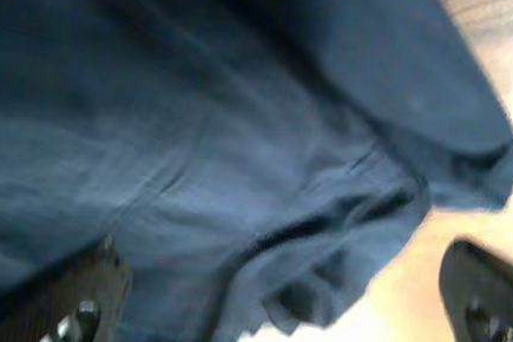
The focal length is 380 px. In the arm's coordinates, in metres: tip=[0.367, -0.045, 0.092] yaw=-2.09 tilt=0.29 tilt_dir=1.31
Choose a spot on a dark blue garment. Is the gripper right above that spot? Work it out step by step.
Dark blue garment: at (223, 104)
Spot straight below the gripper: (337, 147)
Gap right in the image ≈ -0.048 m
Gap up in the image ≈ 0.020 m
Image right, in the arm's axes = (cos(yaw), sin(yaw)) = (cos(-2.09), sin(-2.09)) = (-0.496, -0.868)
Image up, in the arm's axes = (-sin(yaw), cos(yaw)) = (0.868, -0.496)
Move = gap right × image right + gap up × image up = -0.048 × (-0.496, -0.868) + 0.020 × (0.868, -0.496) = (0.041, 0.032) m
Target = tip + move = (0.367, -0.045) + (0.041, 0.032) = (0.408, -0.013) m
Length of the move = √(0.041² + 0.032²) = 0.052 m
Lined up (within 0.02 m)? 0.052 ≥ 0.02, so no
